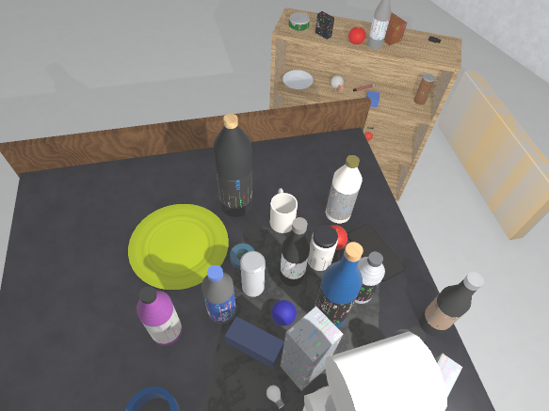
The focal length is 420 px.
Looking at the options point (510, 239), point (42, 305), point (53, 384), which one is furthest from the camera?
point (510, 239)

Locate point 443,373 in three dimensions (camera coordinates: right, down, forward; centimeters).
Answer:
(29.5, 29.5, 73.1)

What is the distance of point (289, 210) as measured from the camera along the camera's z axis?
1105 mm

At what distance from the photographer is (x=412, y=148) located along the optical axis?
2108 millimetres

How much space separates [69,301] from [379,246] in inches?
30.01

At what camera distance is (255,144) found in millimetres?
1272

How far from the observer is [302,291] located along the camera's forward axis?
0.996m

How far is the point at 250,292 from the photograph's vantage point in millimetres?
956

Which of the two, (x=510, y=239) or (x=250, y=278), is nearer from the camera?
(x=250, y=278)

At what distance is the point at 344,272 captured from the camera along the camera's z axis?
762 mm

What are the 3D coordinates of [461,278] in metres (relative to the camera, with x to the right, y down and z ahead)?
(0.902, 0.354, 2.017)

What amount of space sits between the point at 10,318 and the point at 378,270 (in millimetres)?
827

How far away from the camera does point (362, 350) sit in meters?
0.512

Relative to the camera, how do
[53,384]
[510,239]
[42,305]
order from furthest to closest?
1. [510,239]
2. [42,305]
3. [53,384]

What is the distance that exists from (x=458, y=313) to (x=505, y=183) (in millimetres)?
1549

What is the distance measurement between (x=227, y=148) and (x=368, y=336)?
527 millimetres

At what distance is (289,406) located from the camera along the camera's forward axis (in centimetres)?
84.6

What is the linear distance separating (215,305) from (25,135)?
2209 millimetres

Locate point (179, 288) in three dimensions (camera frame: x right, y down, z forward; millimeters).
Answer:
(-224, 195, 974)

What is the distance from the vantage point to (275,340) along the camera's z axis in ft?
2.868

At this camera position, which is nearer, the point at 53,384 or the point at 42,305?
the point at 53,384

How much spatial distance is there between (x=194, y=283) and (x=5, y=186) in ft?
5.971
